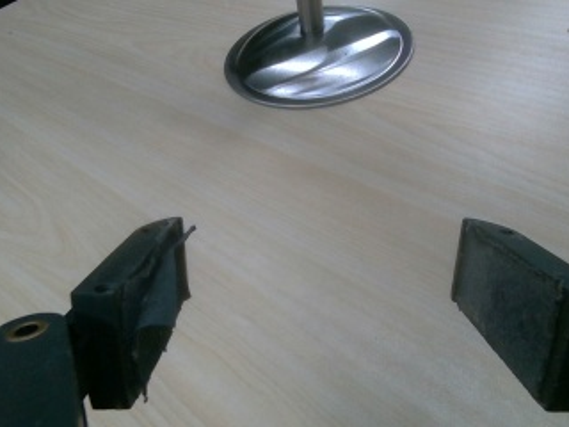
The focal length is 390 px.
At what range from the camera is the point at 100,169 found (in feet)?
0.858

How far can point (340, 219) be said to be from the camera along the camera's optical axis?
20.3 cm

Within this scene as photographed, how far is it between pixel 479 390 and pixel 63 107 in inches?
13.66

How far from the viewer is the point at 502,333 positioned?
82 millimetres

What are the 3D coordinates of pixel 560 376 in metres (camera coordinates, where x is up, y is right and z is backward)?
(-0.029, 0.049, -0.068)

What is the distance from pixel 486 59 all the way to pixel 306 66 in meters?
0.124

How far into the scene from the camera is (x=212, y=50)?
0.333 meters

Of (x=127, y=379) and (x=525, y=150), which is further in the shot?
(x=525, y=150)

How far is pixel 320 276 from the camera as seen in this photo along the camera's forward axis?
185 millimetres

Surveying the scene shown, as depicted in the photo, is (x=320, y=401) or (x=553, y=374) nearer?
(x=553, y=374)

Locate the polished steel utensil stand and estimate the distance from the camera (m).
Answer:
[317, 56], 0.289 m

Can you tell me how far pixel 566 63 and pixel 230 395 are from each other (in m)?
0.280

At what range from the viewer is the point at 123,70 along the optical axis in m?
0.339

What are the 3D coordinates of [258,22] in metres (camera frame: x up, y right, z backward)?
(0.174, -0.023, -0.351)

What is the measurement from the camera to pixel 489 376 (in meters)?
0.146

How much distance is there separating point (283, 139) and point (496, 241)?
0.179 meters

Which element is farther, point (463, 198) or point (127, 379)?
point (463, 198)

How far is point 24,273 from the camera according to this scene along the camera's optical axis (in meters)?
0.218
